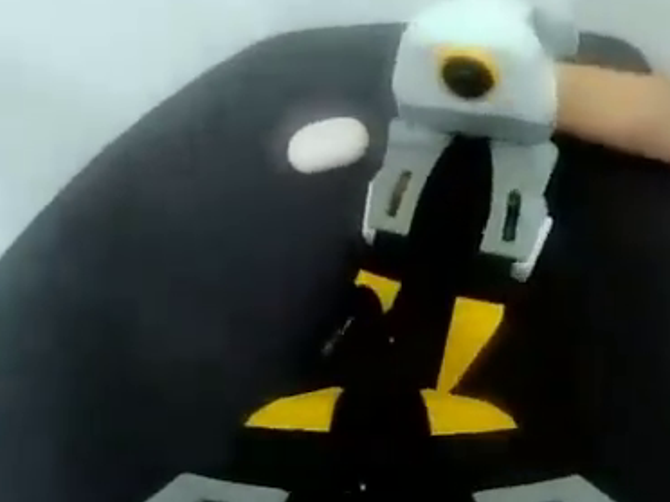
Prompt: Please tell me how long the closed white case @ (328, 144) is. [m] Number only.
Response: 0.064

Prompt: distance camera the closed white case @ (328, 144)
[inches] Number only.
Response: 11.1

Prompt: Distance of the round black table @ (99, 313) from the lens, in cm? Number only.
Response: 22.2

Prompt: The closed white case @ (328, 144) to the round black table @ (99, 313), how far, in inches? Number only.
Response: 8.7

